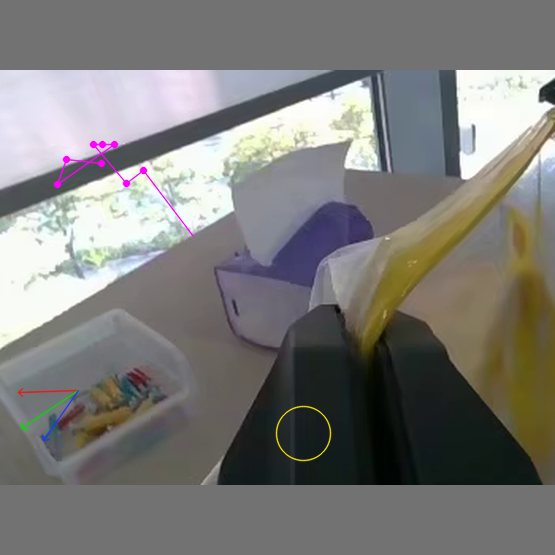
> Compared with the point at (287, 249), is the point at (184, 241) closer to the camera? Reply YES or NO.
NO
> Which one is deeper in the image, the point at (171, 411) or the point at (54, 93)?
The point at (54, 93)
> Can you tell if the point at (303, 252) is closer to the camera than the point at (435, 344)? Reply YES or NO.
NO
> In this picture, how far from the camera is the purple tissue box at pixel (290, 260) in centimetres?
Roughly 43.0 cm
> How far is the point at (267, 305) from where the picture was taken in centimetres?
Roughly 44.4 cm
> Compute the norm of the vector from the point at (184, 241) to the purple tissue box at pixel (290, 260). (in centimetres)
Roughly 29.8 cm
